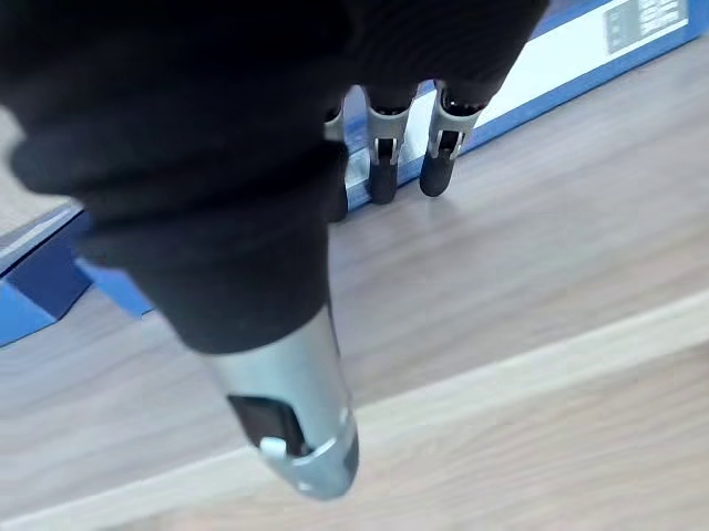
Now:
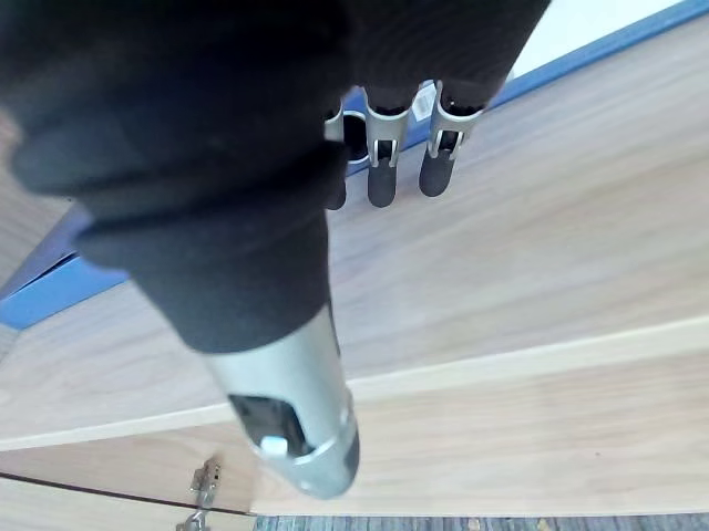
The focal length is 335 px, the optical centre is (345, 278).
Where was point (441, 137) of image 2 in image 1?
on the gripper
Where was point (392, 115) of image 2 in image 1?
on the gripper
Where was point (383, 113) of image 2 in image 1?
on the gripper
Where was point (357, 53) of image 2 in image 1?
on the gripper
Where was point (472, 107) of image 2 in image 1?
on the gripper
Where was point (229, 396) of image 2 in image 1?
on the gripper
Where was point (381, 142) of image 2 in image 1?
on the gripper
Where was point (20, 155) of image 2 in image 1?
on the gripper
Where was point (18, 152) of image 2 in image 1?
on the gripper
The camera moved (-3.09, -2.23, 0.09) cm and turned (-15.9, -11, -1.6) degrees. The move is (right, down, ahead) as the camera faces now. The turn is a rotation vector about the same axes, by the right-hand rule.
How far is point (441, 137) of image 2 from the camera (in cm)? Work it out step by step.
In image 1: it moves with the camera, so can't triangulate
Estimated depth ≈ 13.1 cm
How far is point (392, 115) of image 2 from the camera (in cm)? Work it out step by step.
In image 1: it moves with the camera, so can't triangulate
Estimated depth ≈ 12.6 cm
